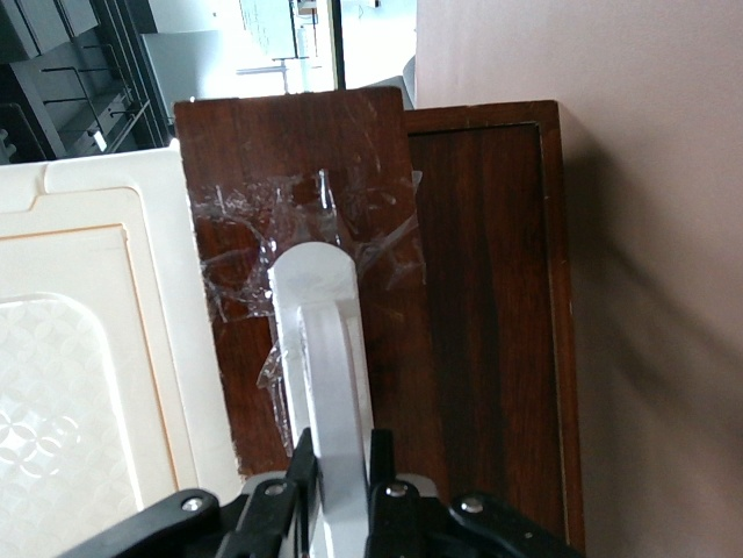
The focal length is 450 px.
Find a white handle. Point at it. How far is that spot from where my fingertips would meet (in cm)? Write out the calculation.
Where the fingertips would meet: at (341, 430), depth ≈ 16.3 cm
White handle: at (326, 371), depth ≈ 13.8 cm
Ahead = object depth - fingertip depth = 13.8 - 16.3 = -2.5 cm
Right of the fingertips ≈ -0.3 cm
Down from the fingertips ≈ -2.6 cm
Straight-line distance = sqrt(ahead^2 + right^2 + down^2) = sqrt((-2.5)^2 + (-0.3)^2 + (-2.6)^2) = 3.6 cm
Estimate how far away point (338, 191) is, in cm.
16.5
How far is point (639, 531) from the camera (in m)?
0.255
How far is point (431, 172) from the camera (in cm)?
26.0
